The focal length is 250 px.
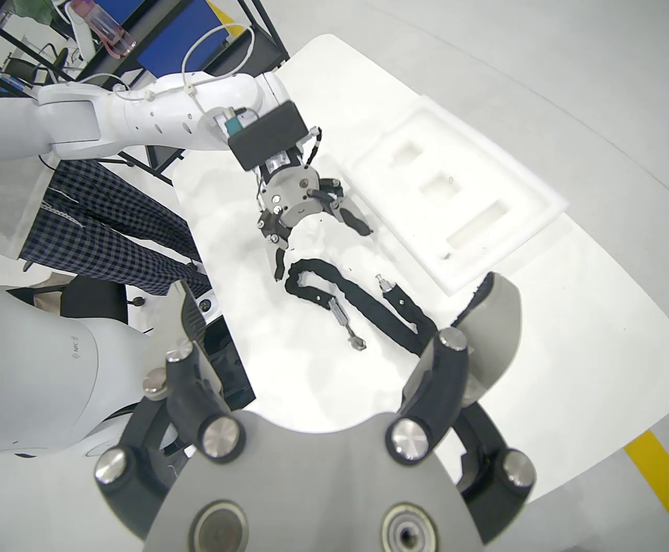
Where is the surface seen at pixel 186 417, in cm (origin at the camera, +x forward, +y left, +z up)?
(6.4, 3.8, -4.1)

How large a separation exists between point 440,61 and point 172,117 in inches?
56.31

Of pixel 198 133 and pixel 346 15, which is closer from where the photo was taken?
pixel 198 133

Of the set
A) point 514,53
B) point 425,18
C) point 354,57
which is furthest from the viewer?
point 425,18

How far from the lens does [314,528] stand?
0.04 m

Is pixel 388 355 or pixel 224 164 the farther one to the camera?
pixel 224 164

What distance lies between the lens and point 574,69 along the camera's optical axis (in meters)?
0.95

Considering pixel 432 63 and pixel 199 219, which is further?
pixel 432 63

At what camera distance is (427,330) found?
381 millimetres

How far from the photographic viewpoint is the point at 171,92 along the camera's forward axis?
1.045 feet

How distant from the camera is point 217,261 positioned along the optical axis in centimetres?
58.2

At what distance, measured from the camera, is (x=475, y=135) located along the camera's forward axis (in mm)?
396

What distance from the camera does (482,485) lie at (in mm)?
61

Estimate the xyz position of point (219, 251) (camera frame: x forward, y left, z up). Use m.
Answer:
(0.588, 0.259, 0.033)

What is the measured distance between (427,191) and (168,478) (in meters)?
0.45

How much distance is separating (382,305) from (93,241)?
0.84m

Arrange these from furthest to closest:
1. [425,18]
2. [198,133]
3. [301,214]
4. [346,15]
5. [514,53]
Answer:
[346,15] > [425,18] > [514,53] > [198,133] > [301,214]

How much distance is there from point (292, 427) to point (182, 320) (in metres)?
0.43

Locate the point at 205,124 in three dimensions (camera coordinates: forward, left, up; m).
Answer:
(0.334, 0.169, 0.192)

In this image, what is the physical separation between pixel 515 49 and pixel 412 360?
1.54m

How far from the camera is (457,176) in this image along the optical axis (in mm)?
402

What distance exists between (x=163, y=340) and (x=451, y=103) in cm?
144.3

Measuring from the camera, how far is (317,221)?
0.51 meters
